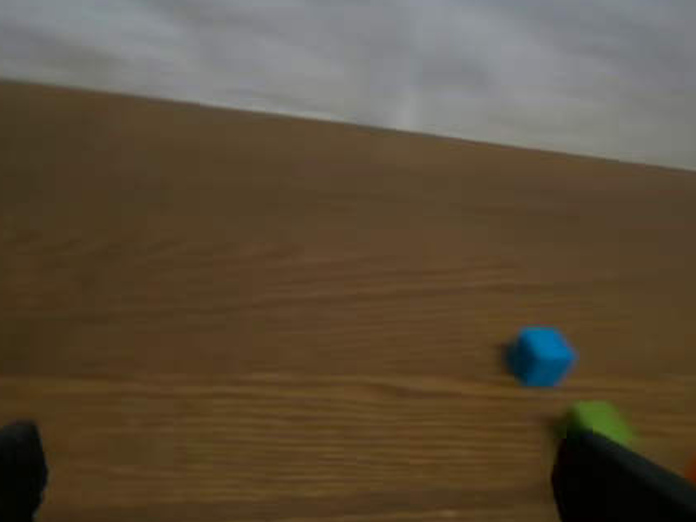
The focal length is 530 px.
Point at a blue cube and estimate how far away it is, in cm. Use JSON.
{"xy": [542, 357], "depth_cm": 32.3}
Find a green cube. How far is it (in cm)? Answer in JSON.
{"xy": [593, 416], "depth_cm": 29.1}
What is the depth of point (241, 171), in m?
0.484
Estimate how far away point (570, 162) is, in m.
0.678
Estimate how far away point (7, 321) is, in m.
0.294
